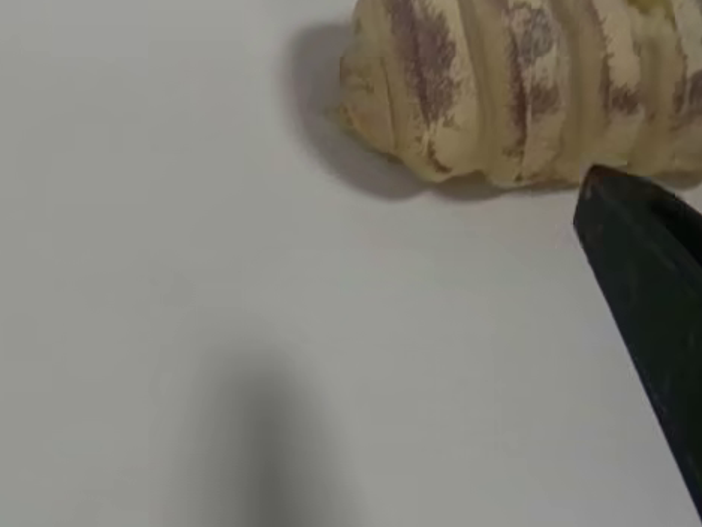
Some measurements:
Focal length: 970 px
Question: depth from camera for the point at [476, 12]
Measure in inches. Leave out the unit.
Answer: 8.4

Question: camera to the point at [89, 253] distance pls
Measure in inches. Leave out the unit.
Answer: 8.3

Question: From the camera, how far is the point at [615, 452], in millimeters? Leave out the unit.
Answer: 202

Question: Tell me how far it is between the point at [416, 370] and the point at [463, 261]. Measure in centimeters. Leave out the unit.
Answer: 3.0

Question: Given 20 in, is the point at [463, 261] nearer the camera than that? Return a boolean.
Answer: True

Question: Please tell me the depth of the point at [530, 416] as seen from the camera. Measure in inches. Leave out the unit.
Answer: 8.0

